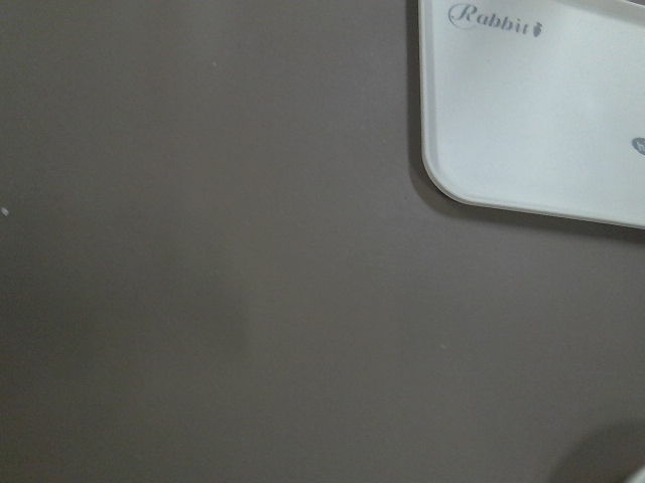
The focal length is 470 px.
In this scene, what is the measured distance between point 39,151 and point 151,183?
6.7 centimetres

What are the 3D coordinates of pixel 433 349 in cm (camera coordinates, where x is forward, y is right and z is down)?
(29.2, 6.9, 6.6)

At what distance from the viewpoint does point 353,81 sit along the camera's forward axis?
0.34 m

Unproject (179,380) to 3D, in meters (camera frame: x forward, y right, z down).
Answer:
(0.255, -0.078, 0.075)

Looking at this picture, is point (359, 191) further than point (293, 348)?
Yes

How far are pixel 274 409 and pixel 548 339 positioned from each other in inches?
7.33

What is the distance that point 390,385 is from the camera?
27.9 cm

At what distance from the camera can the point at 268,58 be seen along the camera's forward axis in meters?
0.33

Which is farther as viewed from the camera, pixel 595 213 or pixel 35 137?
pixel 595 213

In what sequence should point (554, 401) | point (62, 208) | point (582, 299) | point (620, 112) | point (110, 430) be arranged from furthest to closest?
point (620, 112)
point (582, 299)
point (554, 401)
point (62, 208)
point (110, 430)

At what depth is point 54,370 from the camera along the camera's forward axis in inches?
9.61

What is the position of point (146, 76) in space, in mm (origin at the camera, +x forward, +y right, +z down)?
(308, -116, -110)

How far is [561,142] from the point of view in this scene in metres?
0.36

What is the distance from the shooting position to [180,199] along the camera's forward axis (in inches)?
11.31

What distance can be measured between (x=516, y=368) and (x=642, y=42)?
0.34 metres

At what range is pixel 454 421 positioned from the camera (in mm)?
281

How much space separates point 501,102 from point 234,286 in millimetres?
249

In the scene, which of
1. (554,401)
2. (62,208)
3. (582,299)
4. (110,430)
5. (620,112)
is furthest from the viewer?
(620,112)

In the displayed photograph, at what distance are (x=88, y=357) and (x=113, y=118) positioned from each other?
147 millimetres

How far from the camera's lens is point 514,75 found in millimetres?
375

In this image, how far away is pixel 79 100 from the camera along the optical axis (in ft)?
0.96

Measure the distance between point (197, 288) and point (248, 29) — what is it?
192mm
